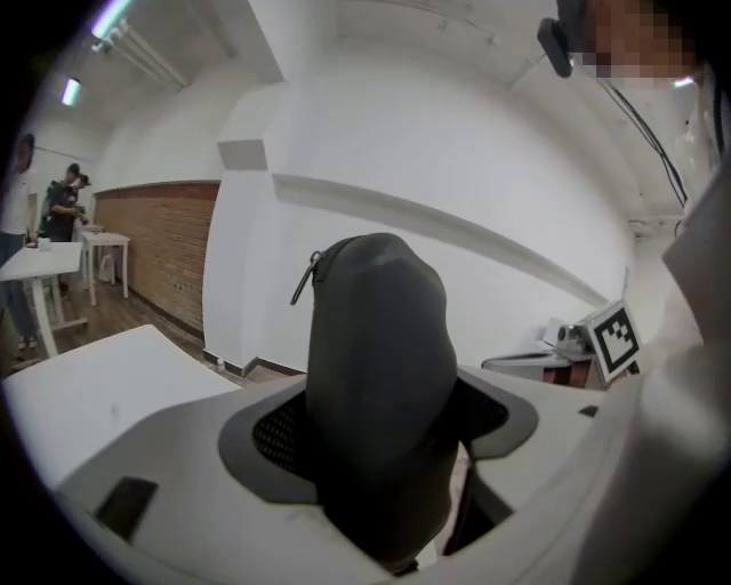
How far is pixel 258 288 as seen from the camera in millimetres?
1008

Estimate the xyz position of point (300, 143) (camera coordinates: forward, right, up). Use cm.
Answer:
(78.7, -41.2, 86.2)

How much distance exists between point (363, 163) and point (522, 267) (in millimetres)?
1378

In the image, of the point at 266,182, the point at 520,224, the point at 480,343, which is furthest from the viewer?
the point at 480,343

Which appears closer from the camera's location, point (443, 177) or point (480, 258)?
point (443, 177)

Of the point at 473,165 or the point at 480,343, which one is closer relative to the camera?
the point at 473,165

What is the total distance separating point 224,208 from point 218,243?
8.65 inches

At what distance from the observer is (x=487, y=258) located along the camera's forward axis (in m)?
1.085

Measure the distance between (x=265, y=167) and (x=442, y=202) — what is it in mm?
1044

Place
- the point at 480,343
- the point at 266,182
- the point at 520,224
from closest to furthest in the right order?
the point at 266,182, the point at 520,224, the point at 480,343

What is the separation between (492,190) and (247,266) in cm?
158.8

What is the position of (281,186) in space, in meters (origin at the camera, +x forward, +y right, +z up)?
(0.934, -0.575, 0.663)

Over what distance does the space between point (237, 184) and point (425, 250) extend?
1246 millimetres

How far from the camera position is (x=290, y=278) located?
1.054 m

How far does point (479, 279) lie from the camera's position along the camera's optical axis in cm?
110.8

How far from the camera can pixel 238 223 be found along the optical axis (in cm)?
82.3

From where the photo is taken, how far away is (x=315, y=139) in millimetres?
789

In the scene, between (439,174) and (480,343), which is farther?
(480,343)

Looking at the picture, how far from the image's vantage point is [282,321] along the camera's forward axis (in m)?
1.098

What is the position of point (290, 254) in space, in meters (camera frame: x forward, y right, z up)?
(1.029, -0.514, 0.230)

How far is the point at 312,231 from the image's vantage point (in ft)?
3.322

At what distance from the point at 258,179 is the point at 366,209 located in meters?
0.669

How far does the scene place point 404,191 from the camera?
34.40 inches
